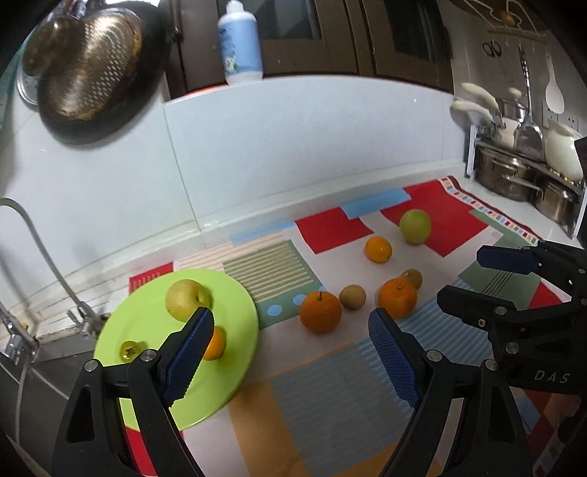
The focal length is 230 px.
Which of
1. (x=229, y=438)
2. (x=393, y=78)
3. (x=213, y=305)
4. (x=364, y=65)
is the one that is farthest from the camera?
(x=393, y=78)

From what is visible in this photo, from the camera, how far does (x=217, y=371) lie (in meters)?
0.174

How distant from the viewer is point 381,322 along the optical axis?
0.319 feet

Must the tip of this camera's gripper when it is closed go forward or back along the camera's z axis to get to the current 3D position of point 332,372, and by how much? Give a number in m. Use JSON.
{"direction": "forward", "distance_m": 0.043}

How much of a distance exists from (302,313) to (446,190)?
0.455 m

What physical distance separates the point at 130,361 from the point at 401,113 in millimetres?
584

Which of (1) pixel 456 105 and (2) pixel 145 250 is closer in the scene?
(2) pixel 145 250

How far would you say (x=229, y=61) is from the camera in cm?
23.4

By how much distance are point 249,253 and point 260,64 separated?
0.295 m

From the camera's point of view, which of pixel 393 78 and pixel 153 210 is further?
pixel 393 78

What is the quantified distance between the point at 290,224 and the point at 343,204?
0.105m

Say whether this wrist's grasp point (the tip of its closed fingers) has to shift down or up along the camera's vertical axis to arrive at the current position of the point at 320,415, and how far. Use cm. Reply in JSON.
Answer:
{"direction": "down", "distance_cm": 9.6}

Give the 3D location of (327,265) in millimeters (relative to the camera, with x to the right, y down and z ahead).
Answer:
(48, 21, 291)

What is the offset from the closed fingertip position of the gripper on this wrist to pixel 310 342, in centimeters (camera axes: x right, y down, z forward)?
(1.9, 5.4, 7.1)

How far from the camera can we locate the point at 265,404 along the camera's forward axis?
6.08 inches

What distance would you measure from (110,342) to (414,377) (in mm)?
308

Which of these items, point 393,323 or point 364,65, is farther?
point 364,65

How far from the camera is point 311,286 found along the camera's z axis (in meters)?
0.265

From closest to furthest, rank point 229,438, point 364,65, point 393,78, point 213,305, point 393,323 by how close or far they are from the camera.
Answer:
point 393,323 < point 229,438 < point 213,305 < point 364,65 < point 393,78

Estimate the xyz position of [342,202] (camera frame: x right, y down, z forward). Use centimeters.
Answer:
(9.2, -8.3, 39.0)

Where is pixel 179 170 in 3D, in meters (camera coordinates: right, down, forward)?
(-0.160, -0.114, 0.283)

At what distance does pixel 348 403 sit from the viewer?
0.147 m

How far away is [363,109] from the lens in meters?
0.329

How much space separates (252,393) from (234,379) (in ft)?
0.069

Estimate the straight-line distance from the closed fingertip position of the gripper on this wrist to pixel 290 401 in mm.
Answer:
94

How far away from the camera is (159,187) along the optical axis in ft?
0.924

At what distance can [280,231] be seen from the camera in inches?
13.91
